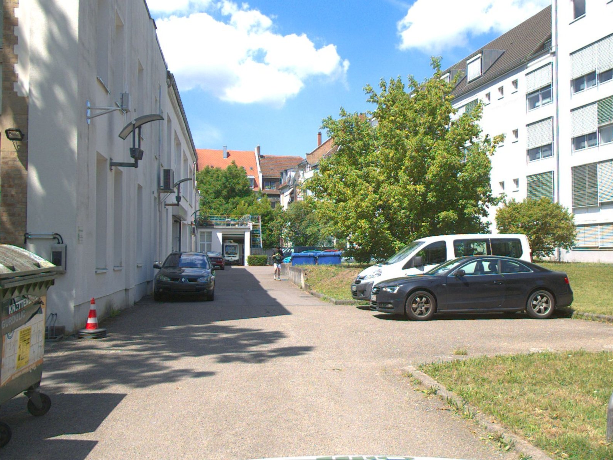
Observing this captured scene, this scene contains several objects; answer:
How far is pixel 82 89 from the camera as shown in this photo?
36.0 feet

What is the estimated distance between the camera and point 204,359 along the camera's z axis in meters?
8.34

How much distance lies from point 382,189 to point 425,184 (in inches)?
91.7

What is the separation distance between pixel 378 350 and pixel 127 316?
7390 millimetres

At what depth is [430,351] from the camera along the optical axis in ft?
28.9

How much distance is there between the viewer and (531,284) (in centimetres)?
1341

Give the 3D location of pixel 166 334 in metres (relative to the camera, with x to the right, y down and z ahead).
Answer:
(-2.48, 1.77, 11.07)

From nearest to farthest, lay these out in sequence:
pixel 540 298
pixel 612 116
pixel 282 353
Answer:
pixel 282 353 → pixel 540 298 → pixel 612 116

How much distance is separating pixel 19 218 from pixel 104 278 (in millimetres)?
2665

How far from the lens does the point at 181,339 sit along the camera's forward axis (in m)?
10.5

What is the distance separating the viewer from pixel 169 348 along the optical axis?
9.39m

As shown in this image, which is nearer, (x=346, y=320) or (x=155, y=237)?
(x=346, y=320)

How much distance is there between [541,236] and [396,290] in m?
19.1

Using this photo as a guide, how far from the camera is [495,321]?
512 inches

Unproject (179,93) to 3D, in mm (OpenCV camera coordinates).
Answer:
(-5885, -6028, 28928)

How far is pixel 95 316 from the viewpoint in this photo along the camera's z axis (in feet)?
40.1

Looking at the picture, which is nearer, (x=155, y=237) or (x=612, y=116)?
(x=155, y=237)

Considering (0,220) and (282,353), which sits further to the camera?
(0,220)

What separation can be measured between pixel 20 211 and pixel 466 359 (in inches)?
302

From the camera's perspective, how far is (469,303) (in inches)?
520

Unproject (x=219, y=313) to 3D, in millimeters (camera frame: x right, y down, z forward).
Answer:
(-2114, 1941, 15169)

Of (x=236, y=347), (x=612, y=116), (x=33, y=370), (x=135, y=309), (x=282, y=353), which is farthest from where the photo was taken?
(x=612, y=116)

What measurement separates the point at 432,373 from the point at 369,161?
64.0 feet
